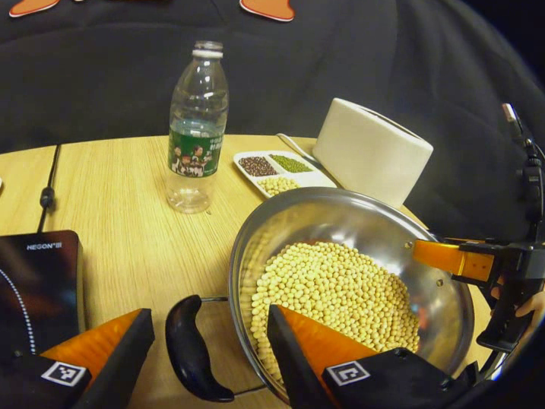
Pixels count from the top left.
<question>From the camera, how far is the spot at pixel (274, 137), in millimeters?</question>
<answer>Approx. 593 mm.</answer>
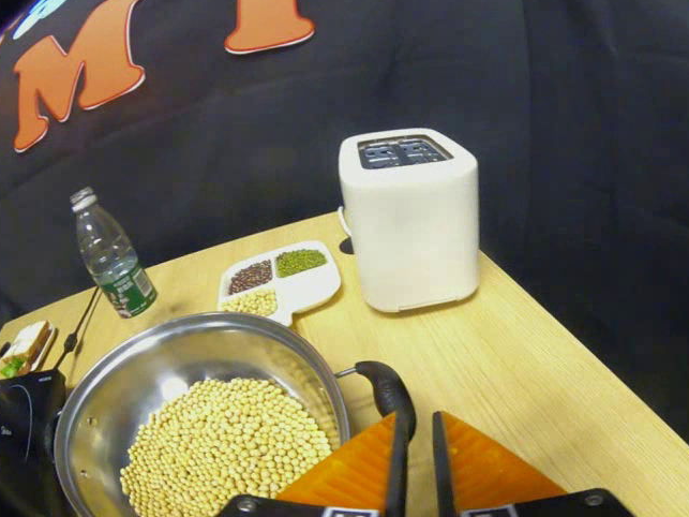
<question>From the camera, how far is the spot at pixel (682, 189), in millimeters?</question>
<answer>Approx. 361 mm.</answer>
